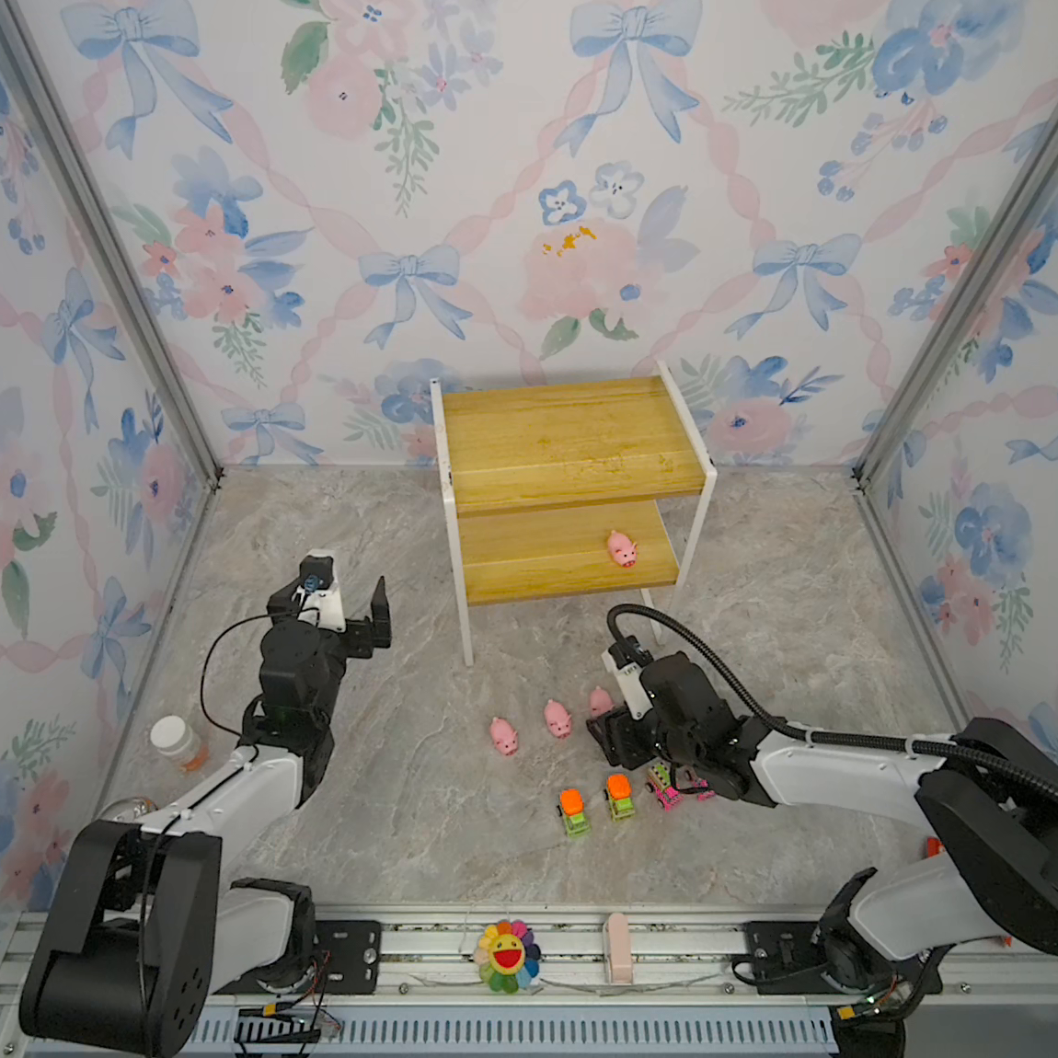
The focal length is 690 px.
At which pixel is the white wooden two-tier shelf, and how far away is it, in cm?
(575, 490), 74.9 cm
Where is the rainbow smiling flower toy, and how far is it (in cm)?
(508, 959), 75.1 cm
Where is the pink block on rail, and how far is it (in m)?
(620, 952), 0.738 m
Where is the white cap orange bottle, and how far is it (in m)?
(172, 737), 0.835 m
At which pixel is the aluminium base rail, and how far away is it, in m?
(457, 984), 0.744 m
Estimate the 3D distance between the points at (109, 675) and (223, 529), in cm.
29.3
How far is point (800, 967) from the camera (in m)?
0.745
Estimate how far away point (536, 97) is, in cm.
81.6
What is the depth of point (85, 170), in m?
0.855
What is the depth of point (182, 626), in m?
1.038
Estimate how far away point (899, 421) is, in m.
1.137
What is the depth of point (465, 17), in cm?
75.5
